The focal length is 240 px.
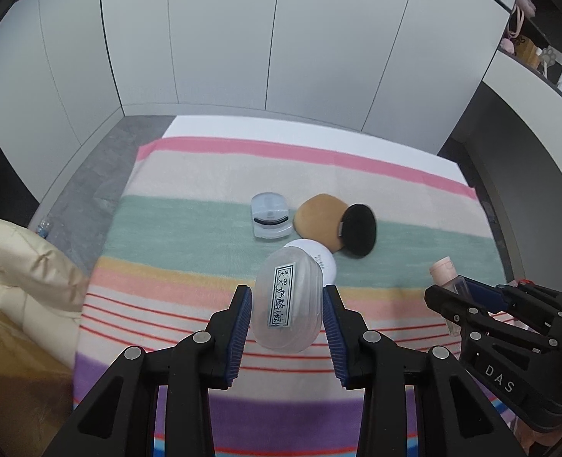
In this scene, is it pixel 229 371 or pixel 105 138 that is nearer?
pixel 229 371

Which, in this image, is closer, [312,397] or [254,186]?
[312,397]

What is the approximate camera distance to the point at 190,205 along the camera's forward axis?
0.25m

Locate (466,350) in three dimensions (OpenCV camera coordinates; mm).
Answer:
(93, 60, 78)

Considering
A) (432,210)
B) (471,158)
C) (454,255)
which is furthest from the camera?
(471,158)

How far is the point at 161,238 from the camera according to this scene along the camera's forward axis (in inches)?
8.74

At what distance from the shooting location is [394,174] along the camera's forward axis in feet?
1.03

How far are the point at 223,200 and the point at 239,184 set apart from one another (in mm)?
29

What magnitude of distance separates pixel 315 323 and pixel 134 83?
1417 mm

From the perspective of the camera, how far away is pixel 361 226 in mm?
223

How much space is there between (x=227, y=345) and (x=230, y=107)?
117.7 cm

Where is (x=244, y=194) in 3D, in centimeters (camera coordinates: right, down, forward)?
(-4.2, -3.9, 26.3)

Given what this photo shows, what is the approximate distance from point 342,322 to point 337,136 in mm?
325

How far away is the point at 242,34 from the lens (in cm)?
70.9

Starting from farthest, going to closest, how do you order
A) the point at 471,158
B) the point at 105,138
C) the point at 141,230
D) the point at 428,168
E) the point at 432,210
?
the point at 471,158, the point at 105,138, the point at 428,168, the point at 432,210, the point at 141,230

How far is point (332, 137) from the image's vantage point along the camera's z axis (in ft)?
1.12

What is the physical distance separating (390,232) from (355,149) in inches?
5.84

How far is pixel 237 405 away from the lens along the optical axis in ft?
0.49

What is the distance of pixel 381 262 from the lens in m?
0.23

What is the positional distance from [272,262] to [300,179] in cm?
17.5

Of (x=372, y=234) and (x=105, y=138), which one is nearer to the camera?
(x=372, y=234)

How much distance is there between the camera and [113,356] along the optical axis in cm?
15.1

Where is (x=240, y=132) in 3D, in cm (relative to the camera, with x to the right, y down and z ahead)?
(-6.0, -14.1, 32.5)
